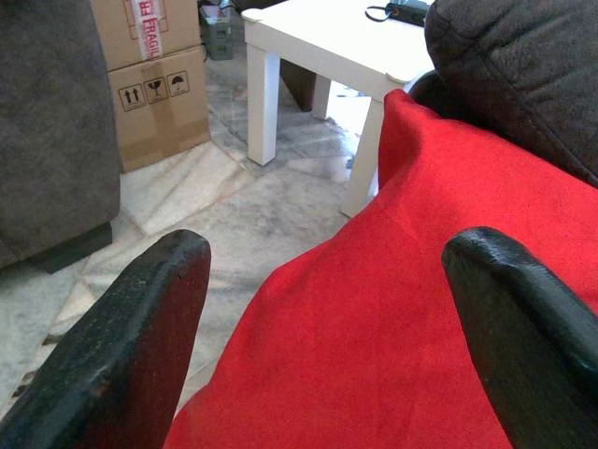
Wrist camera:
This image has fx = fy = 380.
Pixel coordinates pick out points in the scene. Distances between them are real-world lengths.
Distance of pixel (240, 238) relative to pixel (419, 114)? Reply in plain English.
Answer:
Taking depth into account, pixel (419, 114) and pixel (240, 238) are 550 mm apart.
Give me the range from the camera to pixel (49, 37). Reply in plain English.
Answer:
The estimated depth of pixel (49, 37) from the camera is 449 mm.
Please compute the straight-line distance between pixel (321, 178) and pixel (203, 256). Reply in plain English.
Answer:
Pixel (203, 256) lies at a distance from pixel (321, 178) of about 846 mm.
Determine whether pixel (240, 238) or pixel (73, 225) is closer to the camera. Reply in plain English.
Answer:
Between pixel (240, 238) and pixel (73, 225), the one that comes first in depth is pixel (73, 225).
